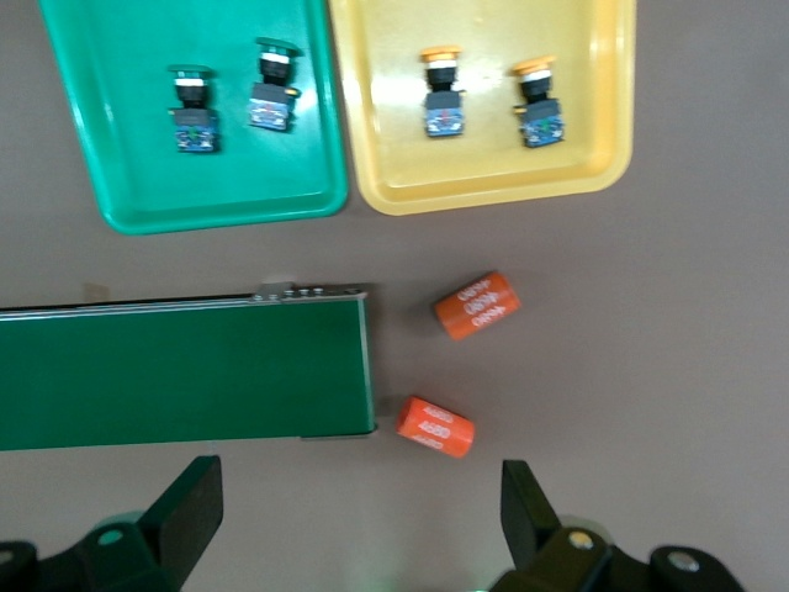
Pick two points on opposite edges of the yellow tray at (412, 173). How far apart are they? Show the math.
Actual span ≈ 26.8 cm
Edge pixels: (347, 107), (631, 107)
Span in pixels = 631 - 347 = 284 px
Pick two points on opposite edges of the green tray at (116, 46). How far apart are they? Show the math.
Actual span ≈ 25.1 cm
Edge pixels: (75, 119), (335, 93)
Span in pixels = √((335 - 75)² + (119 - 93)²) = 261 px
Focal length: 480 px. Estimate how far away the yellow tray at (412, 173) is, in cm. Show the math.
Distance from the camera = focal length · actual span / span in pixels = 480 · 26.8 / 284 = 45.3 cm
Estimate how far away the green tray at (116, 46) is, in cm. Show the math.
Distance from the camera = focal length · actual span / span in pixels = 480 · 25.1 / 261 = 46.2 cm
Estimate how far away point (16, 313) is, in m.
0.471
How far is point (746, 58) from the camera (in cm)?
45.4
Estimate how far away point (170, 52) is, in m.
0.455
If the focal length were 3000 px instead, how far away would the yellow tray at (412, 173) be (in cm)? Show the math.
Distance from the camera = focal length · actual span / span in pixels = 3000 · 26.8 / 284 = 283.1 cm
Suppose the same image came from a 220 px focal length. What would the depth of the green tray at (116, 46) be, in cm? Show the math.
Distance from the camera = focal length · actual span / span in pixels = 220 · 25.1 / 261 = 21.2 cm
